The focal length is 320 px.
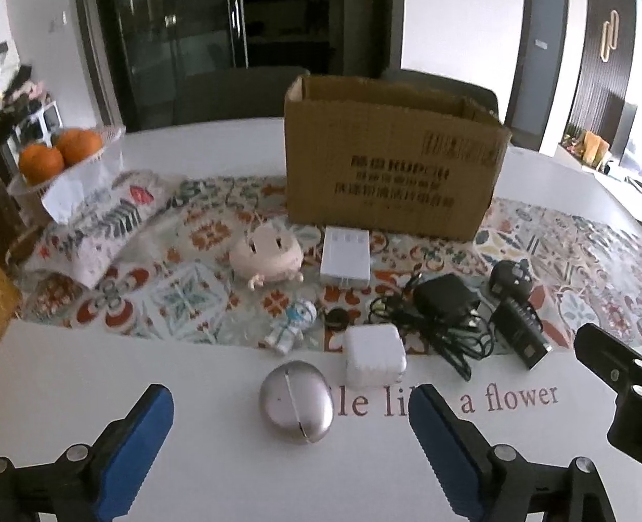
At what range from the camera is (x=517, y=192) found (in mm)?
501

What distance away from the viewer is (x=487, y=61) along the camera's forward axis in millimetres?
1184

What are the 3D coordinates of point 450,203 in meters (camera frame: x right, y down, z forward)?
(0.145, -0.067, 0.335)

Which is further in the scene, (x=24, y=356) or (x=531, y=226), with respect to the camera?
(x=531, y=226)

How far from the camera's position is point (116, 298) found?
29.2 cm

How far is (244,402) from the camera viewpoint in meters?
0.223

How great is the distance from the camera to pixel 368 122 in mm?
285

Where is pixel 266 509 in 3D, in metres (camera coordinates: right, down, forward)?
(-0.033, 0.167, 0.165)

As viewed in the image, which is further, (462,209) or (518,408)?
(462,209)

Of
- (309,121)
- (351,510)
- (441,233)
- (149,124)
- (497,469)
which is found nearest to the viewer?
(497,469)

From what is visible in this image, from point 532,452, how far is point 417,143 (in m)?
0.301

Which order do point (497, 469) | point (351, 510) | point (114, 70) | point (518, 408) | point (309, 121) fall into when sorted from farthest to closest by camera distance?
point (114, 70)
point (309, 121)
point (518, 408)
point (351, 510)
point (497, 469)

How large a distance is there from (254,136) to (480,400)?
1.933 ft

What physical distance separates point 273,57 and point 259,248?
65.20 inches

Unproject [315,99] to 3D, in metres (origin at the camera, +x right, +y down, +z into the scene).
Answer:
(-0.003, -0.225, 0.403)

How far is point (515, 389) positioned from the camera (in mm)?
233

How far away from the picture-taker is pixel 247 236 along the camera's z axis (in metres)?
0.314

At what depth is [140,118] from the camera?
4.974ft

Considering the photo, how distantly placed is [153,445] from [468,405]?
0.237m

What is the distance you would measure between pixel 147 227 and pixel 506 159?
0.713 m

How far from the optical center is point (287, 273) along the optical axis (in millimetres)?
287

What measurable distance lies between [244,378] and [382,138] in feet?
0.833
